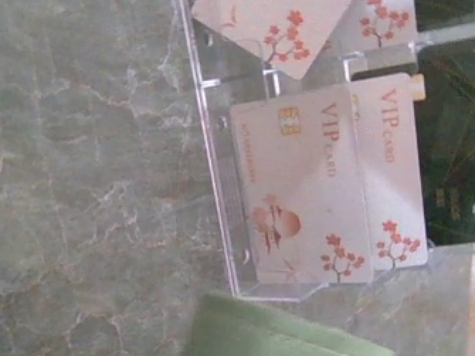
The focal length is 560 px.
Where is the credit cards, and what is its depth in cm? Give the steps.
Location: (372, 148)
Edges: (382, 77), (401, 267)
Apparent span = √((401 - 382)² + (267 - 77)²) = 191 px
Actual span ≈ 8.5 cm
Depth = focal length · actual span / apparent span = 560 · 8.5 / 191 = 24.9 cm
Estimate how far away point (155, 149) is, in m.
0.219
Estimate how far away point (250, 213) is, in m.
0.262
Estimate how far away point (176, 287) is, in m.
0.228
